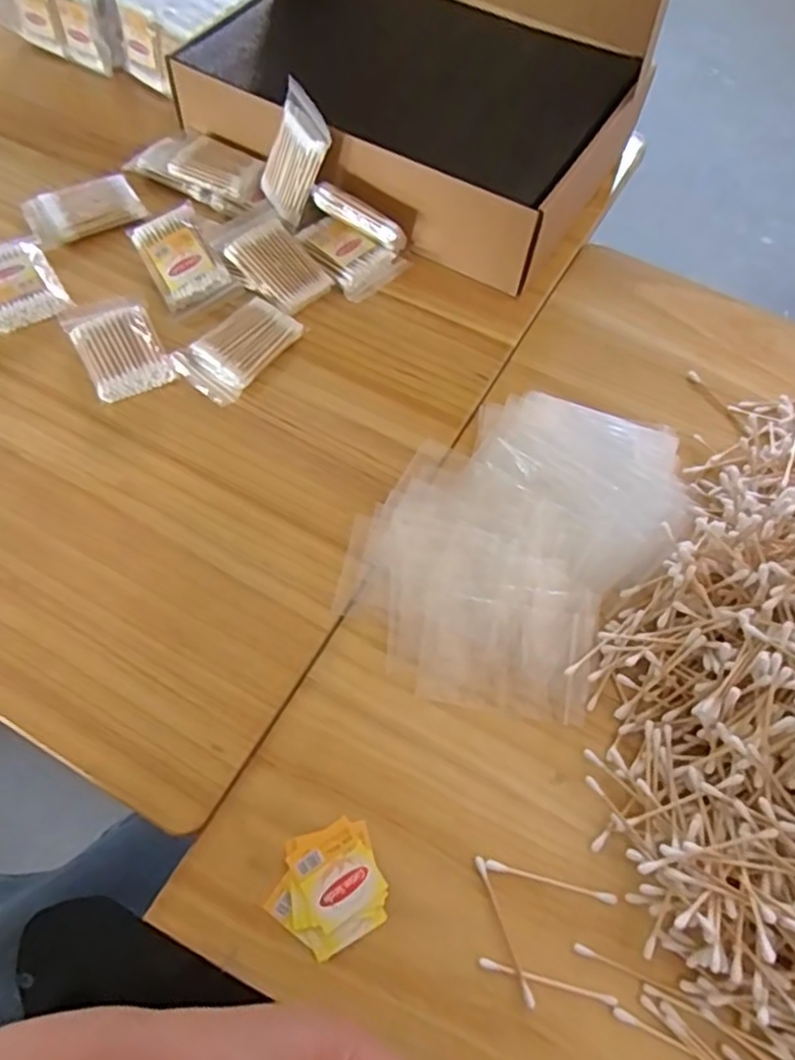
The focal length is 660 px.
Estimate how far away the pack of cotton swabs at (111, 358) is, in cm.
50.3
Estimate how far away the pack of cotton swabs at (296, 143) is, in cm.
54.1
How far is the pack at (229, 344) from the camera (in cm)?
50.8
